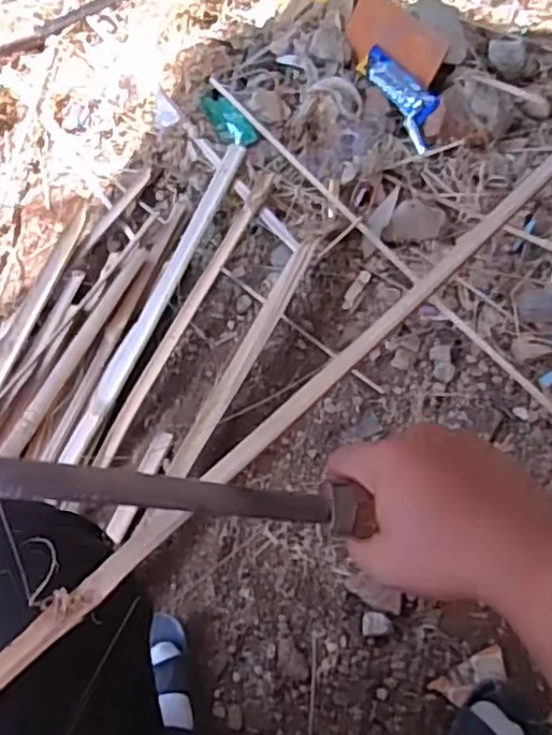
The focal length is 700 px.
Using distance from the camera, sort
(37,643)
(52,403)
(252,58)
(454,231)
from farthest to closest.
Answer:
(252,58) → (454,231) → (52,403) → (37,643)

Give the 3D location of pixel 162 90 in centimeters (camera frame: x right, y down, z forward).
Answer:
(-18.3, -44.8, 111.6)

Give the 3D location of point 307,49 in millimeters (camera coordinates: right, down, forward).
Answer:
(52, -519, 1129)

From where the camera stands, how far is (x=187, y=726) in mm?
676

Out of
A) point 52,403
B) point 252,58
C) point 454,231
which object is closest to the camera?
point 52,403

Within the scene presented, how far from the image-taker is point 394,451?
37.7cm

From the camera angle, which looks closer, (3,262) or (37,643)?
(37,643)

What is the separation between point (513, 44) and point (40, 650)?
3.683ft

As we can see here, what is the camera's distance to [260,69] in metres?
1.108

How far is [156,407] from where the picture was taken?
2.965 feet

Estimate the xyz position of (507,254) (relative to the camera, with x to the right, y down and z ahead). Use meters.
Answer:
(0.327, -0.160, 0.988)

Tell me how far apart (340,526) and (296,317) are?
0.608 metres

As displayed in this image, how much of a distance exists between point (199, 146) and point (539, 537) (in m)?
0.888

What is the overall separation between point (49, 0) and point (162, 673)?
114.2 cm

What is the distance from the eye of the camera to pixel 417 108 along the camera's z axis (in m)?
1.024

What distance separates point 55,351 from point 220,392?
239 mm

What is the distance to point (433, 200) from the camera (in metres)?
1.008

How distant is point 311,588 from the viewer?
2.646 ft

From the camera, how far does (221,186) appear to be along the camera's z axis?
1.022 metres

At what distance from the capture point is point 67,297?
97.9 centimetres

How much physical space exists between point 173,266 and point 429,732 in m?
0.641

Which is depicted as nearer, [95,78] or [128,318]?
[128,318]

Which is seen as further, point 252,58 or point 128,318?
point 252,58
